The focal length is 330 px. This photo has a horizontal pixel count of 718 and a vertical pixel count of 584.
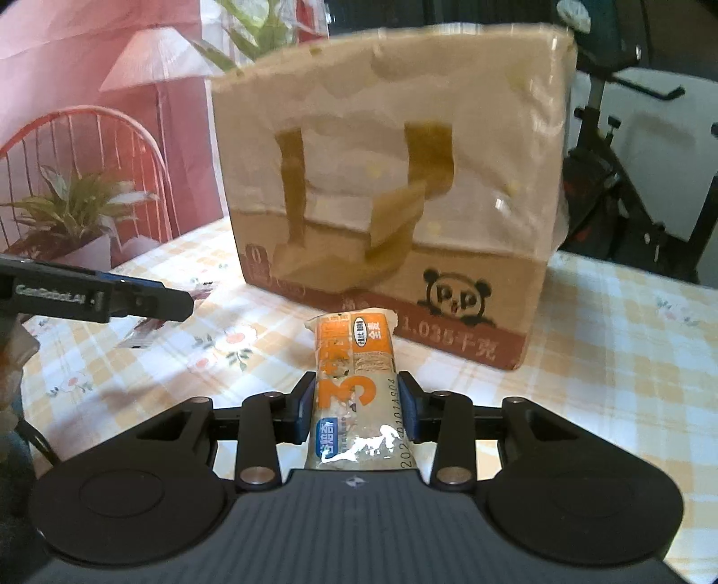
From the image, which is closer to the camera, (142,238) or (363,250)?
(363,250)

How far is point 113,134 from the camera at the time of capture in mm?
418

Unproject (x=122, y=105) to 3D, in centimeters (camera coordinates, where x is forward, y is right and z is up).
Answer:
(40.8, -40.8, 33.4)

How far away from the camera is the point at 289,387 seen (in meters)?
0.217

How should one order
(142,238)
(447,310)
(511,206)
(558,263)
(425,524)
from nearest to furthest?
(425,524) → (511,206) → (447,310) → (558,263) → (142,238)

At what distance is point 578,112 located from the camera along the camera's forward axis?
0.899 meters

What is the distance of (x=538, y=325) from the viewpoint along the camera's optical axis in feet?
0.819

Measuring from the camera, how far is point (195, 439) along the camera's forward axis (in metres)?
0.067

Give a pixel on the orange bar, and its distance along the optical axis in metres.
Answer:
[357,382], 0.125 metres

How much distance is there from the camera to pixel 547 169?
0.139 m

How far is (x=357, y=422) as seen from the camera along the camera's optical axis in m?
0.110

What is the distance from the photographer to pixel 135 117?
43.9 cm

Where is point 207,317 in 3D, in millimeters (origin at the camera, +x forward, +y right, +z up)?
(304, -143, -21)

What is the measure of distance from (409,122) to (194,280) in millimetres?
320

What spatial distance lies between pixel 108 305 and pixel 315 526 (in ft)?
0.421

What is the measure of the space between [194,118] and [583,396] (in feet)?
2.360

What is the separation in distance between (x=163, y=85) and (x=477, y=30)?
59.4 cm

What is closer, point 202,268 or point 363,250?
point 363,250
